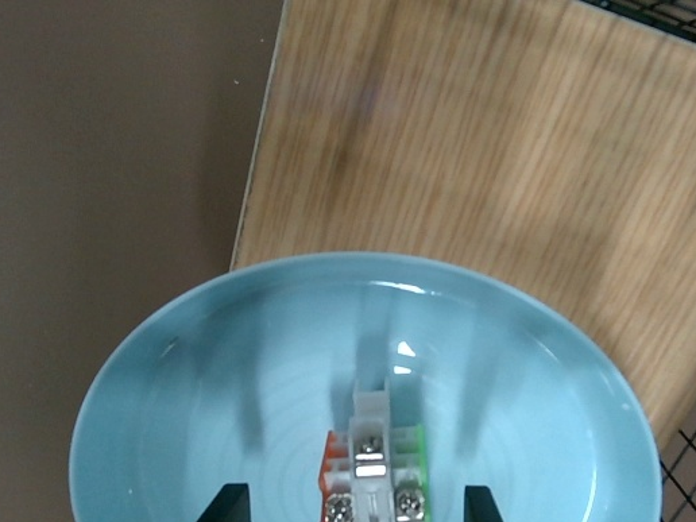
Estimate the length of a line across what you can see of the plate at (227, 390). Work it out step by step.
Actual span: about 16.8 cm
Edge pixels: (71, 451), (654, 446)
Apparent span = sqrt((654 - 71)^2 + (451 - 446)^2) = 583 px
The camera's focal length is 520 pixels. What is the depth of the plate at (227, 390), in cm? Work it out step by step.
Distance = focal length * actual span / apparent span = 520 * 16.8 / 583 = 15.0 cm
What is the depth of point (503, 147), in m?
0.14
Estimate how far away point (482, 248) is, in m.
0.15
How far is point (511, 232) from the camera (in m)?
0.15
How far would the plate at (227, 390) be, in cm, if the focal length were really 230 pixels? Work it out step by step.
Distance = focal length * actual span / apparent span = 230 * 16.8 / 583 = 6.6 cm
